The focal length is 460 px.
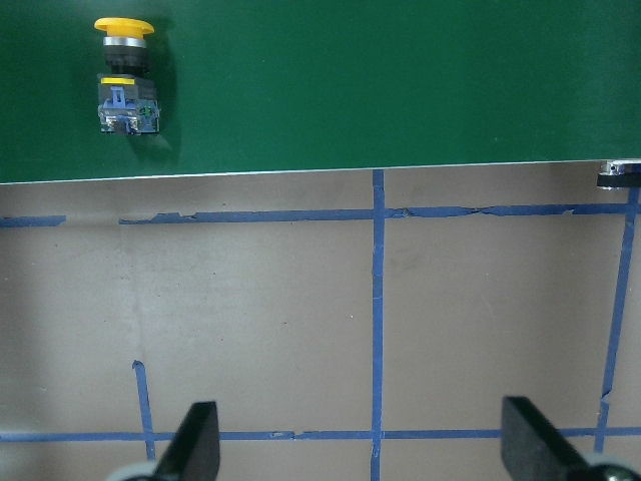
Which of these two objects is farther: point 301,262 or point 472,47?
point 301,262

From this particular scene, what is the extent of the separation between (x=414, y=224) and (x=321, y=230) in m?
0.09

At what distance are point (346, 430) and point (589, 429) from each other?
0.26 m

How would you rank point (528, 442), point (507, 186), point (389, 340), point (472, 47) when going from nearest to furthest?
point (528, 442), point (472, 47), point (507, 186), point (389, 340)

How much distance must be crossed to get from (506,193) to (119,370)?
1.397ft

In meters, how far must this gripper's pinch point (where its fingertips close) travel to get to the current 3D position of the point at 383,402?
0.35

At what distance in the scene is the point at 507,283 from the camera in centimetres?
45.3

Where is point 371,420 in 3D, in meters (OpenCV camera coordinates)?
(0.047, 0.194, 0.489)

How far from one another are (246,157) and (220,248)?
12.4 centimetres

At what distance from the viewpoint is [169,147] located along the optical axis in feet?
1.18

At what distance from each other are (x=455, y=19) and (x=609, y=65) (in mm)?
121

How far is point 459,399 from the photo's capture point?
0.48 m

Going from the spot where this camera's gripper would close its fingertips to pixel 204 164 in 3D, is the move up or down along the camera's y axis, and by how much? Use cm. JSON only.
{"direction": "up", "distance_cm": 11.6}

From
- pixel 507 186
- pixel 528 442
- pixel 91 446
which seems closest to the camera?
pixel 528 442

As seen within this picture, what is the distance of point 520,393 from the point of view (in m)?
0.48

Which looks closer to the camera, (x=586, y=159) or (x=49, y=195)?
(x=586, y=159)

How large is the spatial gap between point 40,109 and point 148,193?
11.4 cm

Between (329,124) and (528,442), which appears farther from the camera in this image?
(329,124)

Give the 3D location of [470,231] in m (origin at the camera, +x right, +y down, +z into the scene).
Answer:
(0.137, -0.005, 0.442)

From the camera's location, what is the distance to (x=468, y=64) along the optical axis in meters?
0.34

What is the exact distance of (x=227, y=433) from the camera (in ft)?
1.63

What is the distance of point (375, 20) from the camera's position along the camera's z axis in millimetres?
337

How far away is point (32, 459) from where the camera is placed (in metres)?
0.51

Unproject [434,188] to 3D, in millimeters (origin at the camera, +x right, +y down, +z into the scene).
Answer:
(101, -45, 434)

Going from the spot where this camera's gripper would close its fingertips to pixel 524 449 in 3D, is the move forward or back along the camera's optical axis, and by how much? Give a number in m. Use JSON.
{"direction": "back", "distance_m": 0.031}

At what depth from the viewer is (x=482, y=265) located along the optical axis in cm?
44.9

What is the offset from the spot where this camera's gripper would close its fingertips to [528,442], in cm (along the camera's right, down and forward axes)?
(4.4, -0.4, -3.3)
